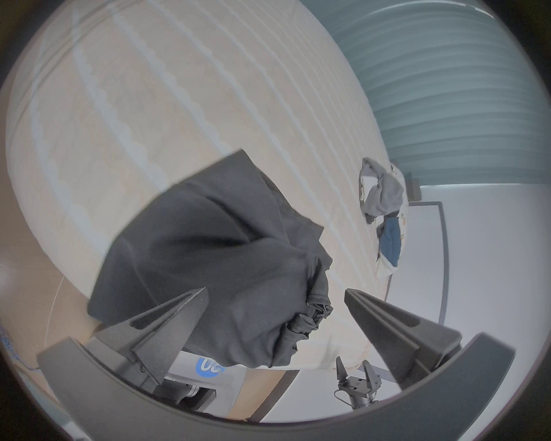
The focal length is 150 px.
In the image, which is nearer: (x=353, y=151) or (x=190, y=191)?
(x=190, y=191)

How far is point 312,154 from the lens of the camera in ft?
0.867

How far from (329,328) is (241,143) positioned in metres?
0.443

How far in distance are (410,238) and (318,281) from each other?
1.264 meters

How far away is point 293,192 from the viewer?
0.751 ft

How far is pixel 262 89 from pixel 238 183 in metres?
0.173

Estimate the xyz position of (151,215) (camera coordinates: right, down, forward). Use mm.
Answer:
(-100, -4, 100)

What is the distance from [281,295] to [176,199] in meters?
0.166

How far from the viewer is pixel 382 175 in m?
0.445

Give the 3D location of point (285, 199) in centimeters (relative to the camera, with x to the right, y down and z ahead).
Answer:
(1.6, -3.0, 20.9)

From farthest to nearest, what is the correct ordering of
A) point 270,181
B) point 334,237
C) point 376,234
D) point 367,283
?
point 376,234 → point 367,283 → point 334,237 → point 270,181

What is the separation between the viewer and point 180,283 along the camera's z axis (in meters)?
0.113

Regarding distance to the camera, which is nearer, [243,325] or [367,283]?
[243,325]

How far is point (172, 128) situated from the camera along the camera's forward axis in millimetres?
118

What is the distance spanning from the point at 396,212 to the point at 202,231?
2.265 feet

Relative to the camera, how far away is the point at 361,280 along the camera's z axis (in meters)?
0.458

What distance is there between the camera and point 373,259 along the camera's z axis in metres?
0.561

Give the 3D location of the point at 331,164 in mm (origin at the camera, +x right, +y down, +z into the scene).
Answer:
(129, -127, 311)

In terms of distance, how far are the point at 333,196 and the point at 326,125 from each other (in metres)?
0.173

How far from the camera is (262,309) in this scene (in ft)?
0.544

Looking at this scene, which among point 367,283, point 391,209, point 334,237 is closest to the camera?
point 334,237

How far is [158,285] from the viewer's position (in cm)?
10.1

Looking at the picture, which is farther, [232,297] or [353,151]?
[353,151]
